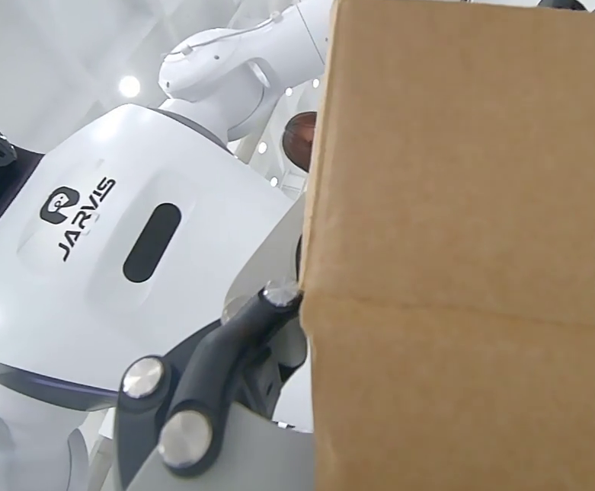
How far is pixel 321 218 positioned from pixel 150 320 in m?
0.28

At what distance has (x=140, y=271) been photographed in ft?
1.02

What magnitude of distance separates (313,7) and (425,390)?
42.3cm

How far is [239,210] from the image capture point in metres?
0.35

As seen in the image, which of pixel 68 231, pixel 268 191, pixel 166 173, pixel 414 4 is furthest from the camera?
pixel 268 191

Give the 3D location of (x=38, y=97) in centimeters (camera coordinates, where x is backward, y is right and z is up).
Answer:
(-371.7, -267.4, 150.9)

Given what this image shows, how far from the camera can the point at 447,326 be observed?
0.06 m

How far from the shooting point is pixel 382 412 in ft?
0.18

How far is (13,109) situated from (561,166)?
4734 millimetres

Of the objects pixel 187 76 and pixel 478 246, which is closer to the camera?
pixel 478 246

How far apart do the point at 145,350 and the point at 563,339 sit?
0.32 m

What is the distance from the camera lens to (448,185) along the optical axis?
64mm

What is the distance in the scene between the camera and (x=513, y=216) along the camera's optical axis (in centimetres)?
6.1

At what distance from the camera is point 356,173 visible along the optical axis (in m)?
0.07

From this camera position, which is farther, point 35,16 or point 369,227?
point 35,16

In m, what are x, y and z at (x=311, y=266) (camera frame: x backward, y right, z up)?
(-0.063, 0.002, -0.003)

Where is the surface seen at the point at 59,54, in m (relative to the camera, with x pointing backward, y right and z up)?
(-3.678, -2.491, 1.964)

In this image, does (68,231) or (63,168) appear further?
(63,168)

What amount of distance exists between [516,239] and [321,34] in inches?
15.63

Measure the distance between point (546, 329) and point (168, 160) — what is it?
1.095 ft

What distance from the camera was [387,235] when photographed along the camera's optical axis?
0.06 meters

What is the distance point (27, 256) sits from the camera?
11.73 inches

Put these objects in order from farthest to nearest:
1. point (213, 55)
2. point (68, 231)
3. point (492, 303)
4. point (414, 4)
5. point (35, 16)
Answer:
point (35, 16), point (213, 55), point (68, 231), point (414, 4), point (492, 303)
